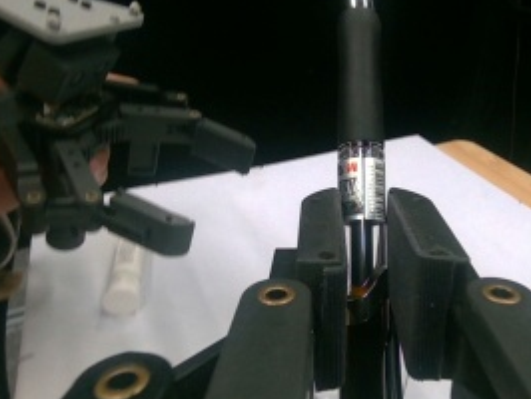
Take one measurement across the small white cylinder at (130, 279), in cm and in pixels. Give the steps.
True span ~ 2.7 cm
Endpoints: (110, 274), (145, 284)
Span in the image = sqrt((145 - 110)**2 + (284 - 274)**2) = 36 px
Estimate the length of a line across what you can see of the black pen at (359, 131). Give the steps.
True span ~ 1.0 cm
Endpoints: (340, 131), (382, 131)
Span in the image = 382 - 340 = 42 px
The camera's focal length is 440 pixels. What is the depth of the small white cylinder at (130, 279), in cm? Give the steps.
Distance = focal length * true span / span in the image = 440 * 2.7 / 36 = 33.0 cm
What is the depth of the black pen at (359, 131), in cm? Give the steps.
Distance = focal length * true span / span in the image = 440 * 1.0 / 42 = 10.5 cm
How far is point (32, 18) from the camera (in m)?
0.192
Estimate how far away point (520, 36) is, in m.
1.376
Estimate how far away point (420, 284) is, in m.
0.075
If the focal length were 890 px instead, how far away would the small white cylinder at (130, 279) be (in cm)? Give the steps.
Distance = focal length * true span / span in the image = 890 * 2.7 / 36 = 66.8 cm
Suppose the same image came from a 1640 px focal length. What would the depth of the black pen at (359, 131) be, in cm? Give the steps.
Distance = focal length * true span / span in the image = 1640 * 1.0 / 42 = 39.0 cm
